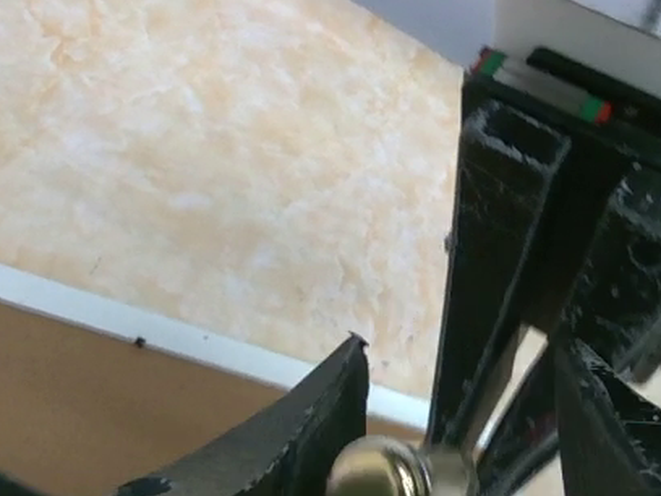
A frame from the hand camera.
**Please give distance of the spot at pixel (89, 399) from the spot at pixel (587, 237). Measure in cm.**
Roughly 27.2 cm

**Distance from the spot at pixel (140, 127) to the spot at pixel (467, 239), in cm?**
Roughly 36.6 cm

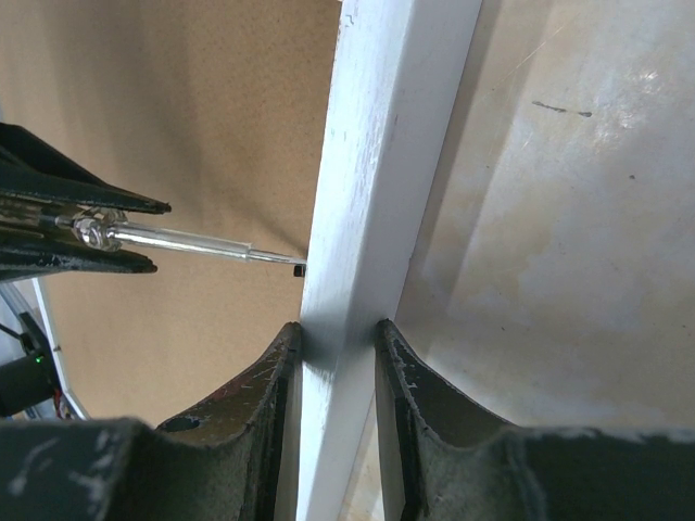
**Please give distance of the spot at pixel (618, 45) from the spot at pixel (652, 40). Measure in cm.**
Roughly 0.6 cm

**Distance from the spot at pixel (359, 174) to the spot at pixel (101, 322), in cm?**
Roughly 31.2 cm

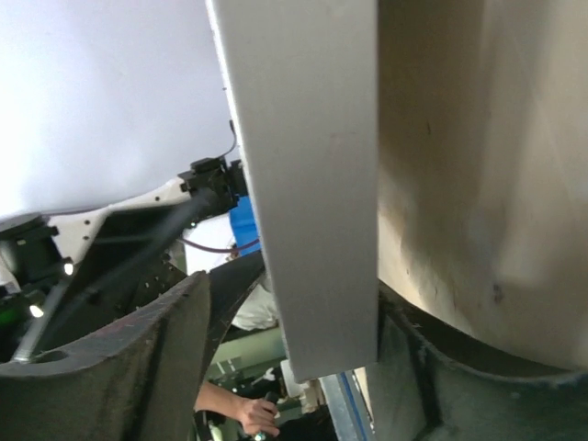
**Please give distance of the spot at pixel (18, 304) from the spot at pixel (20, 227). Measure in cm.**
Roughly 25.6 cm

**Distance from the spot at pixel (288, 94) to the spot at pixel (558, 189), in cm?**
Roughly 4.8 cm

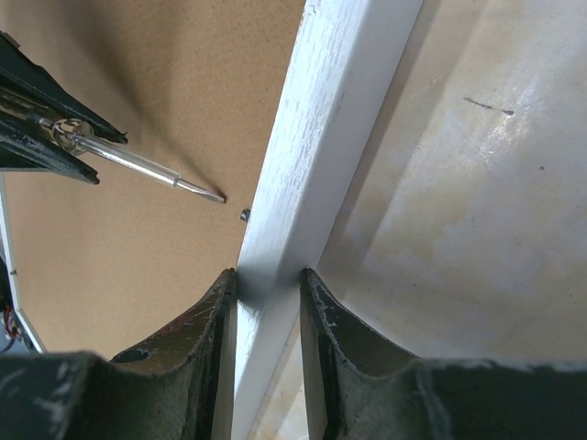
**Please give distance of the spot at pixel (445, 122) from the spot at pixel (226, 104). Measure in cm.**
Roughly 8.8 cm

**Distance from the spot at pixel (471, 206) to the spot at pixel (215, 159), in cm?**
Roughly 10.8 cm

